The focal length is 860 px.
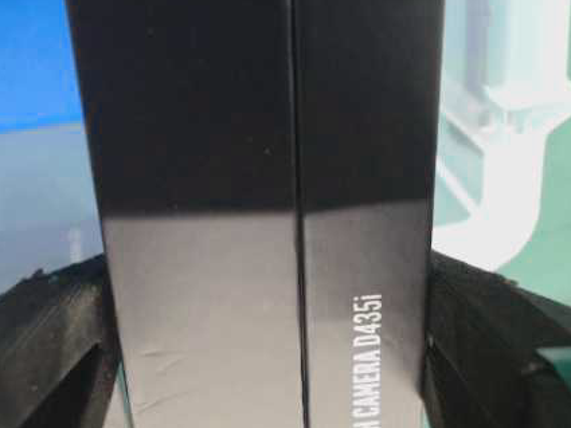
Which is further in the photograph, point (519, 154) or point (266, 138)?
point (519, 154)

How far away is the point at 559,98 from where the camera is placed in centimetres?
26.5

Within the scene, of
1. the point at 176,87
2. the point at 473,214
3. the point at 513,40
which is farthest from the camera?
the point at 473,214

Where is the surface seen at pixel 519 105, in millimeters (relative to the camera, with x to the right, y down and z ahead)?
(73, -34, 269)

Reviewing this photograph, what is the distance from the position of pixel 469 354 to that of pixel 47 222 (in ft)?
1.06

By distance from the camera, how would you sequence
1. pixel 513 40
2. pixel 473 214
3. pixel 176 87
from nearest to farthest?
pixel 176 87, pixel 513 40, pixel 473 214

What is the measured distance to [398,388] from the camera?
0.501ft

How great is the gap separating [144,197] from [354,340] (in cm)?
4.4

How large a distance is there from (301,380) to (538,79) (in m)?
0.15

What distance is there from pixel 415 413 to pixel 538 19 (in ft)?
0.49

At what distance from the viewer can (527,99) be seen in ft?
0.88

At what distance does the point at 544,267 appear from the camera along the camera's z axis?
1.656 feet

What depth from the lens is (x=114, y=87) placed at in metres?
0.13

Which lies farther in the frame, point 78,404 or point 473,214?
point 473,214

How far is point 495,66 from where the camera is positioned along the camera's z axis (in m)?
0.27

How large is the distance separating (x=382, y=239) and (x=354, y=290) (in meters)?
0.01

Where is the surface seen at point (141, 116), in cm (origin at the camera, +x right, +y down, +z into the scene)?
(-2.2, -1.5, 12.9)

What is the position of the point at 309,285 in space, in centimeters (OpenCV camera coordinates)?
(0.4, 1.2, 14.3)

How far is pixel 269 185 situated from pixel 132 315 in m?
0.03

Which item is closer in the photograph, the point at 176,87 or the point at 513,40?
the point at 176,87

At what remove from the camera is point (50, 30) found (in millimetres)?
357

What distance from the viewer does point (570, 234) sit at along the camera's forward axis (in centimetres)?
49.8

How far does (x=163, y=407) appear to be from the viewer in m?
0.15
